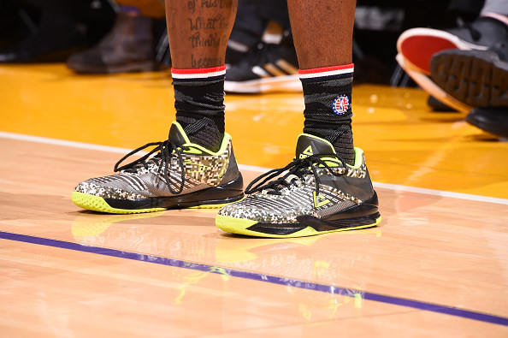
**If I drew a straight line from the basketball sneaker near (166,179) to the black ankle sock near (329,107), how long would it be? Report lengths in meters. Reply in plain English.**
I'd say 0.35 meters.

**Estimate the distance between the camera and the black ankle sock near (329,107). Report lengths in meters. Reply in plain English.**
Depth: 2.21 meters.

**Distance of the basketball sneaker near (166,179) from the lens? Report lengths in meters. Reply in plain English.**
The depth is 2.33 meters.

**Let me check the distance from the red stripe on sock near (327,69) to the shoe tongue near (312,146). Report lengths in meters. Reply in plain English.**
Just about 0.14 meters.

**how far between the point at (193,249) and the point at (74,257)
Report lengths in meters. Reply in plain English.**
Looks like 0.20 meters.

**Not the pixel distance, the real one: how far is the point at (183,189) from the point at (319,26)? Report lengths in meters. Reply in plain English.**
roughly 0.42 meters

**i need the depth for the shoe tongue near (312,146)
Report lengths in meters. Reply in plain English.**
That's 2.23 meters.

